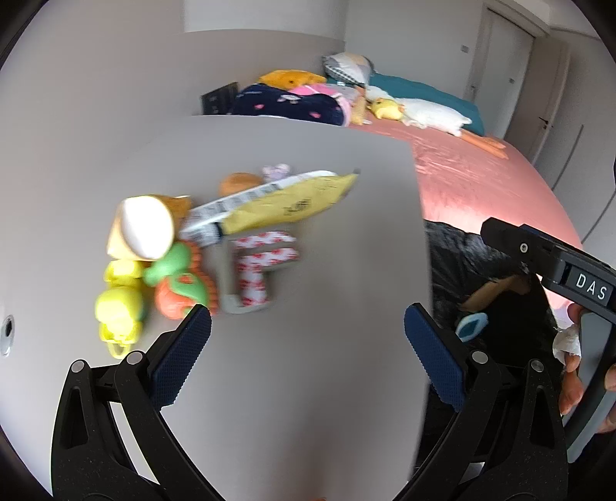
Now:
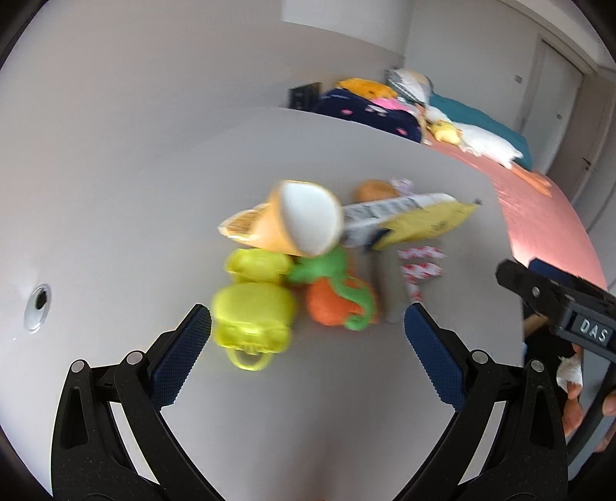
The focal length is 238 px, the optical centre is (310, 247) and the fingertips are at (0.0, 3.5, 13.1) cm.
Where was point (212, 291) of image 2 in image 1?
[95, 298]
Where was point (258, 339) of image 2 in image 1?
[120, 333]
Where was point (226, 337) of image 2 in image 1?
[105, 334]
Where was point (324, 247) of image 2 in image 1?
[162, 250]
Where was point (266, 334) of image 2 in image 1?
[124, 328]
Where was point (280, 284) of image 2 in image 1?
[136, 287]
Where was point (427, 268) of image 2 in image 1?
[278, 253]
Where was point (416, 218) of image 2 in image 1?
[262, 204]
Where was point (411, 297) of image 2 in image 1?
[250, 287]
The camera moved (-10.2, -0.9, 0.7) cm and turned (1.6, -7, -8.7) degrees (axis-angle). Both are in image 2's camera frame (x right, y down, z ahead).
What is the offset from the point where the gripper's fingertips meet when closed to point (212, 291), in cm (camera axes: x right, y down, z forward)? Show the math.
Match in image 1: (95, 298)
Lens distortion: too large to triangulate
Depth ~ 17.2 cm
Right of the camera ~ -7.6 cm
Down from the camera ~ 3.5 cm
From the fingertips = (right, down, depth) - fingertips = (-7.6, 3.5, 17.2) - (0.0, 3.5, 13.1) = (-7.6, 0.0, 4.1) cm
Is that point where the fingertips would close? no
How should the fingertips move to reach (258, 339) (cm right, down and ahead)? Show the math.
Match in image 1: (120, 333)
Lens distortion: too large to triangulate
Depth ~ 13.6 cm
Right of the camera ~ -3.2 cm
Down from the camera ~ 5.7 cm
From the fingertips = (right, down, depth) - fingertips = (-3.2, 5.7, 13.6) - (0.0, 3.5, 13.1) = (-3.2, 2.2, 0.5) cm
Is that point where the fingertips would close? no
